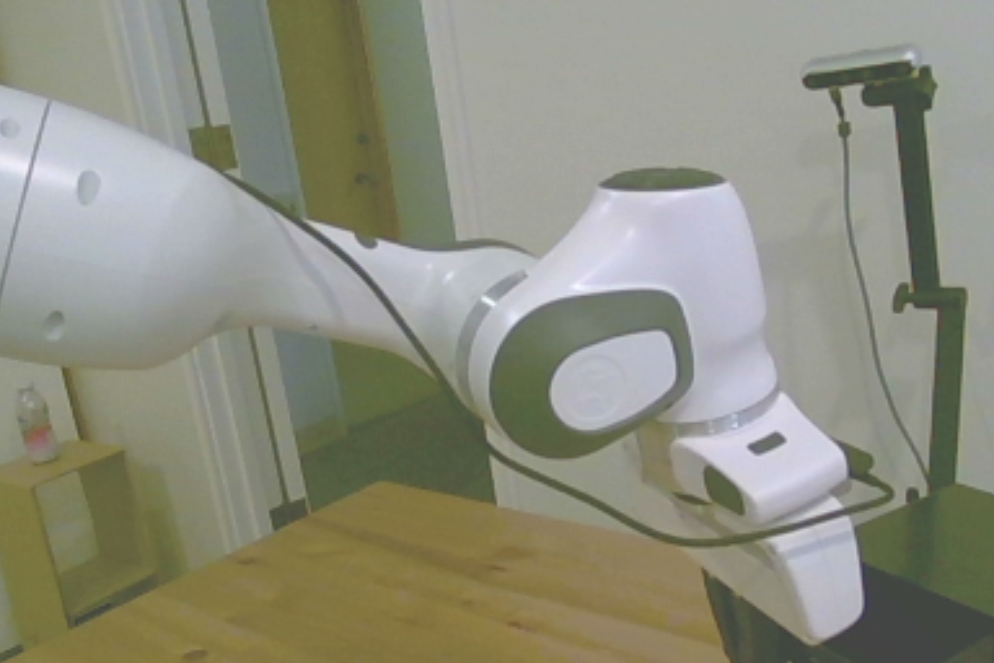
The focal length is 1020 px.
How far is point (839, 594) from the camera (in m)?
0.542
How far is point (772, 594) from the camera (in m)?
0.569
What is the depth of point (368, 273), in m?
0.569
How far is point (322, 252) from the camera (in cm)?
55.1
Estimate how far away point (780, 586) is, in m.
0.558
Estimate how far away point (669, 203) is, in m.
0.514
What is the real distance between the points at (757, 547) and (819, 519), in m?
0.047
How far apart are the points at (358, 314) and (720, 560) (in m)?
0.259
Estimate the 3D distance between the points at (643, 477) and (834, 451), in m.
0.164
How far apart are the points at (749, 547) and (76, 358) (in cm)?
36.4
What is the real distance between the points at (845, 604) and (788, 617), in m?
0.033
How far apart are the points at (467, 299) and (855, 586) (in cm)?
25.8
